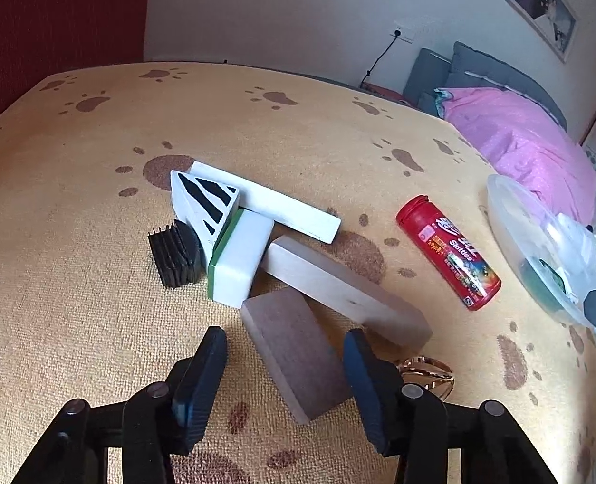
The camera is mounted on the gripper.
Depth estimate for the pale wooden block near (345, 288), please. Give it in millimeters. 128 mm
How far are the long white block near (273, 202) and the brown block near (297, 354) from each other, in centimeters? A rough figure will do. 8 cm
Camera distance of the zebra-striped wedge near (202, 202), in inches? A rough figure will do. 5 in
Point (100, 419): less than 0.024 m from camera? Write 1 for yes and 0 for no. 0
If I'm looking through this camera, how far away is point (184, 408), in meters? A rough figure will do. 0.07 m
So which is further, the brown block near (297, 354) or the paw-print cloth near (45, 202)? the paw-print cloth
